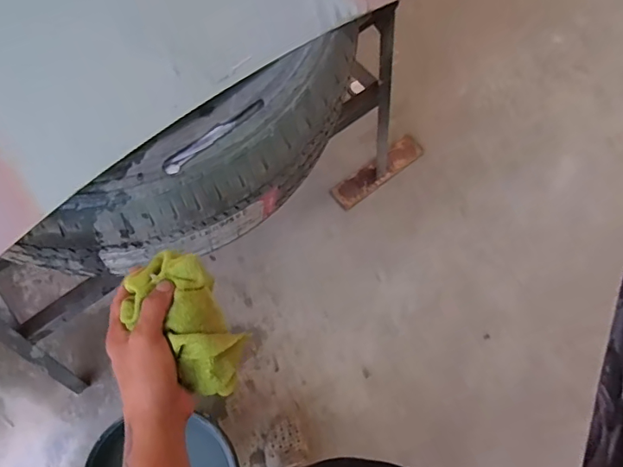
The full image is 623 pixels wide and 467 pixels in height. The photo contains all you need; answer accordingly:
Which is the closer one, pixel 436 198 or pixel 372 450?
pixel 372 450

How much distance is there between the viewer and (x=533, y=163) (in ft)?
5.539

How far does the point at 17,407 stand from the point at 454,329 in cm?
119.9

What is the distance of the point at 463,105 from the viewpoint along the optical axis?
1698 mm

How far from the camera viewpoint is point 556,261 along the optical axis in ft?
5.261

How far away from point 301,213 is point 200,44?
0.942 m

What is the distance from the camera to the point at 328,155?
1.538 metres

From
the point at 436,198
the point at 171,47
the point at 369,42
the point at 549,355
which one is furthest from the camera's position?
the point at 436,198

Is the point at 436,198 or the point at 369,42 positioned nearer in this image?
the point at 369,42

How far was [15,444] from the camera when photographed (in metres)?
1.159

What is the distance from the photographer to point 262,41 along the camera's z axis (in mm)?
627

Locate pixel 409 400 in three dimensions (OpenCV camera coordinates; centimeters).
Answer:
(25.1, 44.3, 132.1)

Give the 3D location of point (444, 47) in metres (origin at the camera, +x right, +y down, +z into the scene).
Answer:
(0.396, -0.565, 1.676)

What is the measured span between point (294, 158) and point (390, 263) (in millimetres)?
858

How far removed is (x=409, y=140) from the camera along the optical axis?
5.356ft

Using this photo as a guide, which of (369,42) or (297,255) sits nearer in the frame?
(369,42)

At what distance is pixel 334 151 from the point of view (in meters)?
1.546

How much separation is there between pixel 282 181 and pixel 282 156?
4.2 cm

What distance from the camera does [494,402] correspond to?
1313mm

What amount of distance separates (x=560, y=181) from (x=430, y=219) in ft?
1.427

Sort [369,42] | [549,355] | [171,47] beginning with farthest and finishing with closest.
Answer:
[549,355]
[369,42]
[171,47]

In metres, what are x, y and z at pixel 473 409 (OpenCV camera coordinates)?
(0.402, 0.449, 1.292)

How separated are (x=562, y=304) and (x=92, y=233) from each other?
138.8 centimetres
